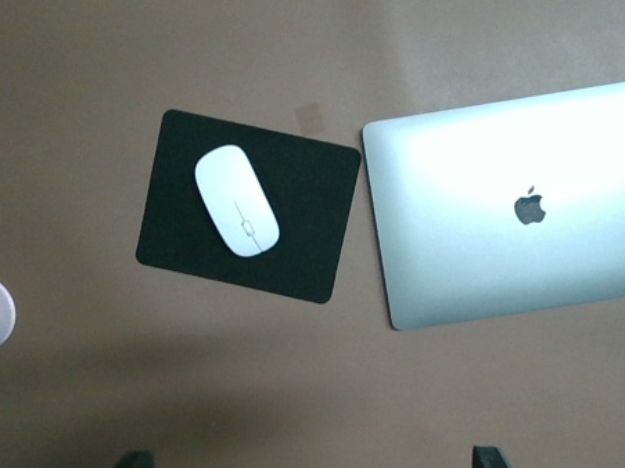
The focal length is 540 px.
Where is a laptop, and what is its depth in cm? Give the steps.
Pixel: (538, 202)
Endpoints: (513, 100), (545, 307)
Apparent size = √((545 − 513)² + (307 − 100)²) = 209 px
Actual size ≈ 20.9 cm
Depth = focal length × actual size ÷ apparent size = 540 × 20.9 ÷ 209 = 54.0 cm
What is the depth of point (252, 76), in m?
0.54
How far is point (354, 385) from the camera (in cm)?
55.8
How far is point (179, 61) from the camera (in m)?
0.54
